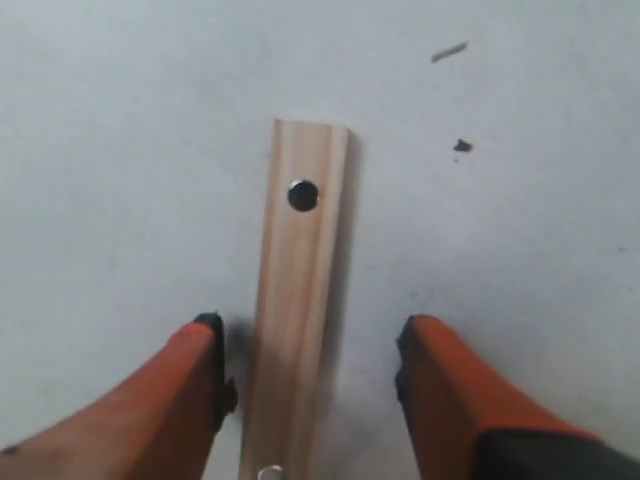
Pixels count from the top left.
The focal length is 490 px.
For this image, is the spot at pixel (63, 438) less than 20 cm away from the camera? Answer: yes
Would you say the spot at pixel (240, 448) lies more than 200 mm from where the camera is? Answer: no
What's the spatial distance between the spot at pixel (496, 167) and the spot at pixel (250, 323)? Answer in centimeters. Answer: Approximately 7 cm.
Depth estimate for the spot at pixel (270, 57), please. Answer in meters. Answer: It's roughly 0.12 m from the lens.
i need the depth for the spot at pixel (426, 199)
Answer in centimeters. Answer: About 12 cm from the camera.
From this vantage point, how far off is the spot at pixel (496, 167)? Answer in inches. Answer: Close to 5 in.
